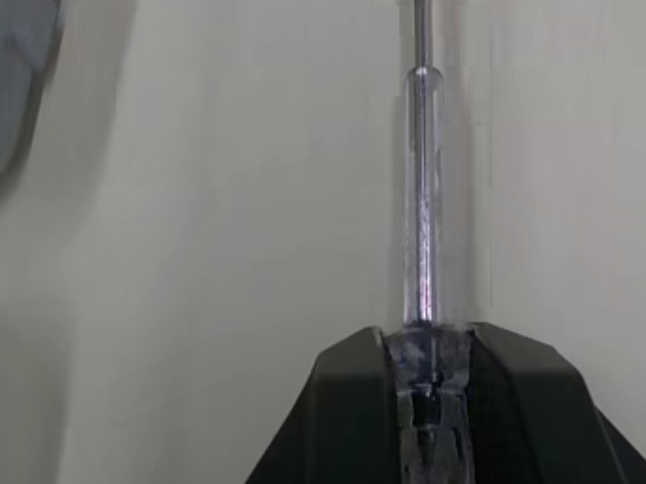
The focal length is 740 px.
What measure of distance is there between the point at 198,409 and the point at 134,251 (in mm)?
27

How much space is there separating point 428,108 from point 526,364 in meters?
0.046

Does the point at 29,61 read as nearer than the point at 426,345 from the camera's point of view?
No

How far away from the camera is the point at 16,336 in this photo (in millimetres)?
116

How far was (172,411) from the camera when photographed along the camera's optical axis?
10.9cm

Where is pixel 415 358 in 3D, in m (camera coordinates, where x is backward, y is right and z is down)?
(-0.094, 0.012, 0.015)

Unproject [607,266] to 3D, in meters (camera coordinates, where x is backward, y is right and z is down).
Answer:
(-0.104, 0.041, 0.004)

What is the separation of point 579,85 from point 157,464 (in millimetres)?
85

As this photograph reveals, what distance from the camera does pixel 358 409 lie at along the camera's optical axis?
0.239ft

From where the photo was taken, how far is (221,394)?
0.355ft

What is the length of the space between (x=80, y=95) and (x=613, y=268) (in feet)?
0.296

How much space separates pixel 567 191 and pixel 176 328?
6.2cm

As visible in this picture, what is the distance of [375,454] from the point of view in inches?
2.63

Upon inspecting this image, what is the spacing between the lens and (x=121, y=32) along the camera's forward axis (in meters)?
0.130

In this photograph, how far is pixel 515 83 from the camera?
0.115 metres

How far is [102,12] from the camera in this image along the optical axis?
132 mm

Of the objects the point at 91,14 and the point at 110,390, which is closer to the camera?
the point at 110,390

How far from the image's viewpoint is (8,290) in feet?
0.389

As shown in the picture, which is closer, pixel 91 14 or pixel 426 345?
pixel 426 345

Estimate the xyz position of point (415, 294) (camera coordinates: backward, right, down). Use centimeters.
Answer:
(-10.1, 1.3, 0.7)

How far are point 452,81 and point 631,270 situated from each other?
40 millimetres
